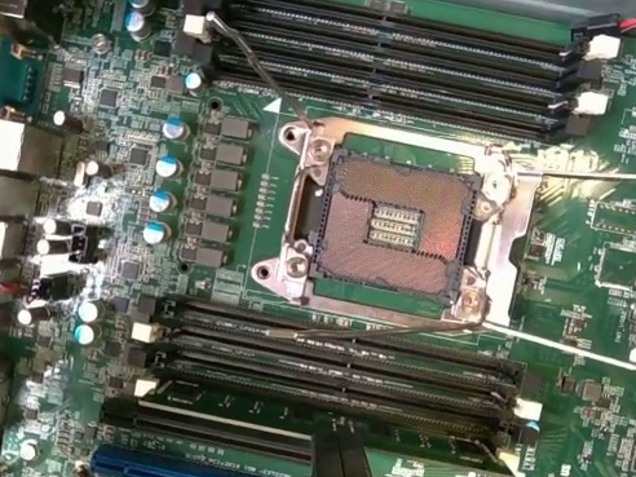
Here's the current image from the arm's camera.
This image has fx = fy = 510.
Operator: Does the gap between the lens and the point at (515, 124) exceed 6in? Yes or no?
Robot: Yes.
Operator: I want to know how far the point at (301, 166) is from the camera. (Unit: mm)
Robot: 200mm.
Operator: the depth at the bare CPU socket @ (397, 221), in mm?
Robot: 205mm.
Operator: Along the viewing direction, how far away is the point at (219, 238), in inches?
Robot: 8in.
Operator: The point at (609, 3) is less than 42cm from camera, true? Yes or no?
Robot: Yes.
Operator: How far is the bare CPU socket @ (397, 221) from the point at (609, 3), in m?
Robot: 0.11m.
